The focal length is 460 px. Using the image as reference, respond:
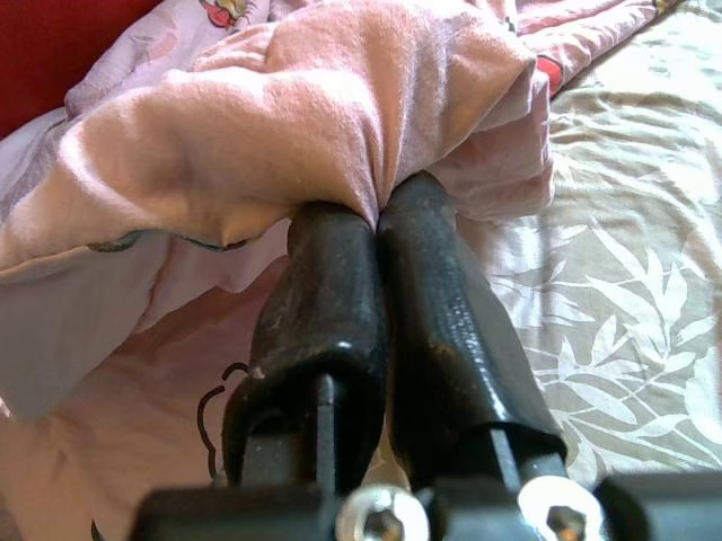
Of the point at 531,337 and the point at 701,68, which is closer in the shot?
the point at 531,337

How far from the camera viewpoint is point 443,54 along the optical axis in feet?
0.284

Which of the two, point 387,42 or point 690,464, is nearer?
point 387,42

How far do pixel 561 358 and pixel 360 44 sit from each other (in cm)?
27.8

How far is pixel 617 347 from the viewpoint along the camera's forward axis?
303 millimetres

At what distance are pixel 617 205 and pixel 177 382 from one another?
351mm

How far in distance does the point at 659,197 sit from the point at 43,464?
48.0 cm

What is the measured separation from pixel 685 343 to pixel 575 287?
76mm

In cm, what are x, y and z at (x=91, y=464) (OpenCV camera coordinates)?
(-16.7, 12.4, 28.0)

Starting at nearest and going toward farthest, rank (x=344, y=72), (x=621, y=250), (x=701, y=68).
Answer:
(x=344, y=72), (x=621, y=250), (x=701, y=68)

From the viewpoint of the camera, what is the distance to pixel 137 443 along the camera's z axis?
27.8 centimetres

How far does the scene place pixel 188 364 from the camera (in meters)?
0.279

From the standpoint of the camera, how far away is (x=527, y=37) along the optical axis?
41.7cm

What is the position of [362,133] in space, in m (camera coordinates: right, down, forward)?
(0.001, -0.022, 0.075)

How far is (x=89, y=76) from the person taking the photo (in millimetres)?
394

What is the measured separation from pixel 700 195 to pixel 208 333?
1.268 ft

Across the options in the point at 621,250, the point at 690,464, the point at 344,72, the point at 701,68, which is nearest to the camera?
the point at 344,72

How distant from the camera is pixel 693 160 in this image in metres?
0.369

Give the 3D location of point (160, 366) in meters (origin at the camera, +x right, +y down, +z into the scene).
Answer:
(-0.123, 0.062, 0.278)

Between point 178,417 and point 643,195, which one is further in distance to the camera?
point 643,195

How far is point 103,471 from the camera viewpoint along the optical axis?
28.0cm

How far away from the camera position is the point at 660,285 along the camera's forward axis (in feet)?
1.052

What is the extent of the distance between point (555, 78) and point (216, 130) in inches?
16.22
